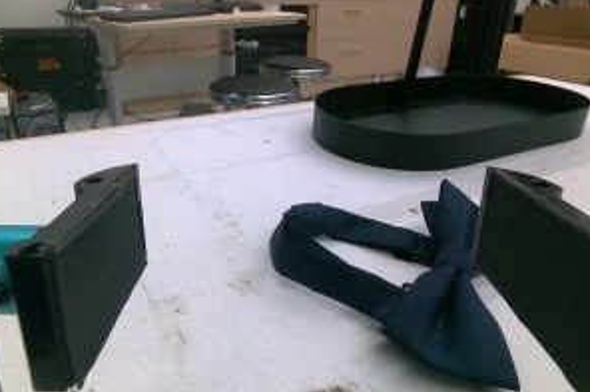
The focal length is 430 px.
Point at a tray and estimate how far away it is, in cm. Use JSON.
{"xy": [447, 122], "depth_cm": 45.0}
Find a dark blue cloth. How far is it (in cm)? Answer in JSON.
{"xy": [439, 323], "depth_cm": 16.9}
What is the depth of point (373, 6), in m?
2.893
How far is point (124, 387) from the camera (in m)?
0.155
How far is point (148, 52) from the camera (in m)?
2.648
